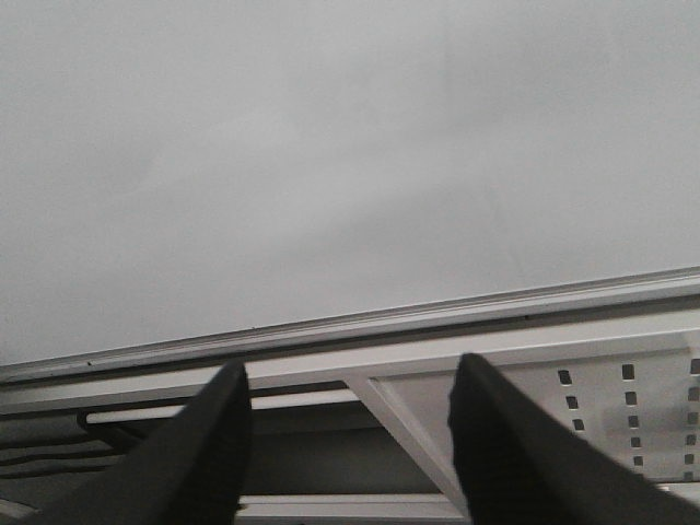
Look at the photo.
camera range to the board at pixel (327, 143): 23.1 cm
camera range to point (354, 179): 24.6 cm
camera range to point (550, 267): 27.6 cm
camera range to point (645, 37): 18.1 cm
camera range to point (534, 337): 32.9 cm
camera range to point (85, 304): 35.5 cm
